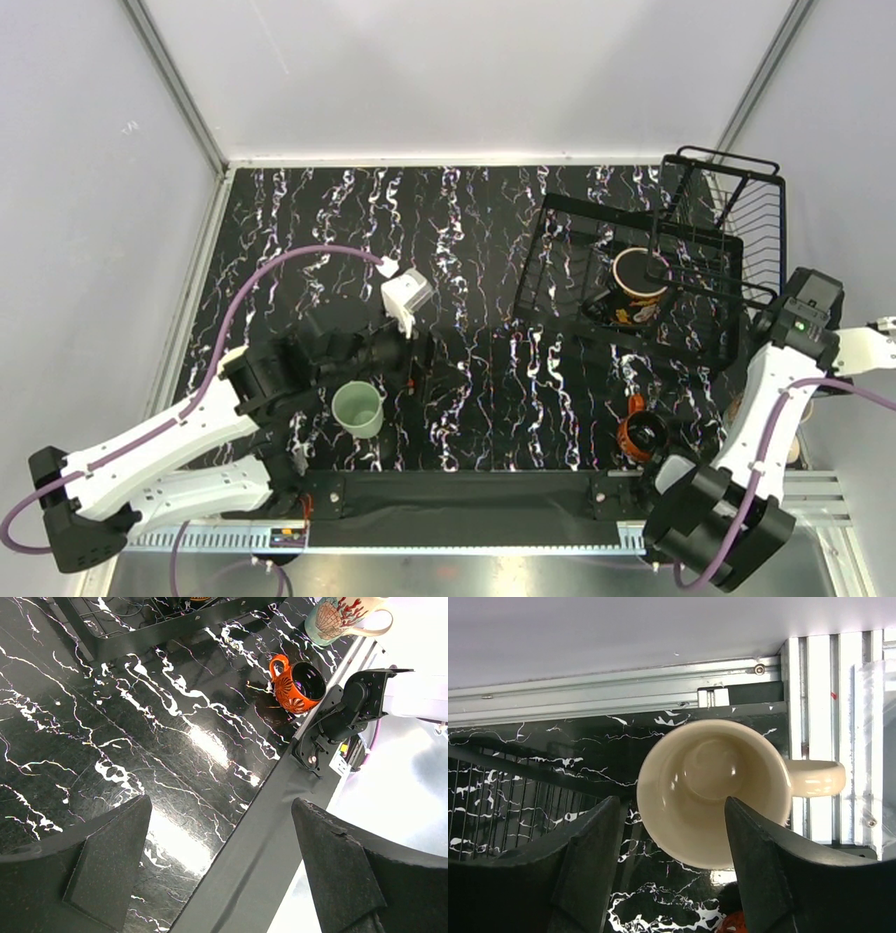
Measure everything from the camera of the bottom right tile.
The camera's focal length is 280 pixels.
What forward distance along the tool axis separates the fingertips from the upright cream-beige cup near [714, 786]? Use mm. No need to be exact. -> 93 mm
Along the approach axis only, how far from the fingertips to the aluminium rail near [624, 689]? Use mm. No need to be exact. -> 213 mm
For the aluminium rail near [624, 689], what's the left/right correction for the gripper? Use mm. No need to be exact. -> Left by 60 mm
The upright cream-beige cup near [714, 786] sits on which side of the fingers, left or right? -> Right
